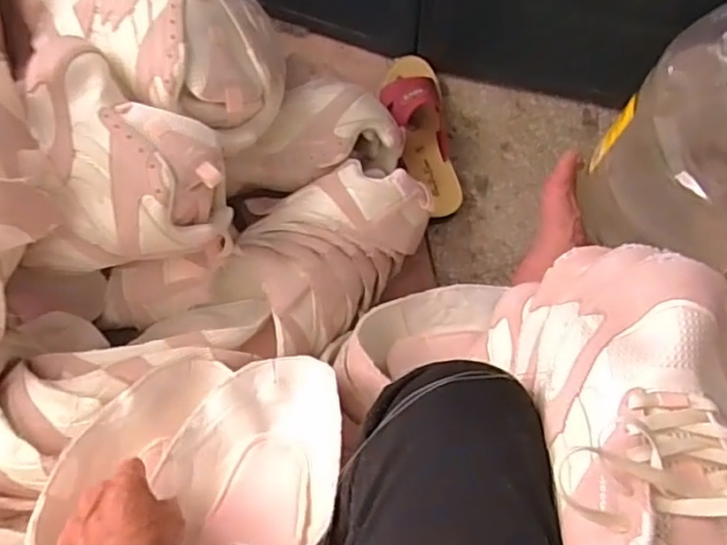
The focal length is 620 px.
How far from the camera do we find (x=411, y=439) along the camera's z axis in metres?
0.384

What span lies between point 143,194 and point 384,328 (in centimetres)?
27.1

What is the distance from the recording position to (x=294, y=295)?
0.618m

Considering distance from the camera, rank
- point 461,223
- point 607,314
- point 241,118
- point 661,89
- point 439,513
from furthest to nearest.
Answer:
point 461,223 → point 241,118 → point 661,89 → point 607,314 → point 439,513

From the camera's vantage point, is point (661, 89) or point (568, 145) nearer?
point (661, 89)

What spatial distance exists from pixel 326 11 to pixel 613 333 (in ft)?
1.979

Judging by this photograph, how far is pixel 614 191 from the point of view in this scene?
0.656 metres

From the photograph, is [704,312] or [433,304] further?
[433,304]

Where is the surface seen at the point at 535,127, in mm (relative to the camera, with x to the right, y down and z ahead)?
(230, -194, 825)

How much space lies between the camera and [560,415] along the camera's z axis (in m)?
0.382

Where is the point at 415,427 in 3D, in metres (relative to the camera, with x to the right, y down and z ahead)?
(0.033, 0.097, 0.387)

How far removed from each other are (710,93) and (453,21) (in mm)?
321

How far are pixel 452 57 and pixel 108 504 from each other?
0.638m

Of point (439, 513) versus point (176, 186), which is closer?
point (439, 513)

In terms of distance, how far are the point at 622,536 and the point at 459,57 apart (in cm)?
62.7

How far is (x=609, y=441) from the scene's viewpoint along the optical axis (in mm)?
341

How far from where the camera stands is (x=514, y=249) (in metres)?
0.786

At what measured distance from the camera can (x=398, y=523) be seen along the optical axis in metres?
0.355

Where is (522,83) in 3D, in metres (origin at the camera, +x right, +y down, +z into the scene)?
(0.212, -0.253, 0.825)

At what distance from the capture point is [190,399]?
585 millimetres

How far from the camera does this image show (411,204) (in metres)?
0.676

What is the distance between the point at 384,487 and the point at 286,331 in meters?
0.262

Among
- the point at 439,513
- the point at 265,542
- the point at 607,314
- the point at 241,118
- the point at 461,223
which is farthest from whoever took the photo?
the point at 461,223
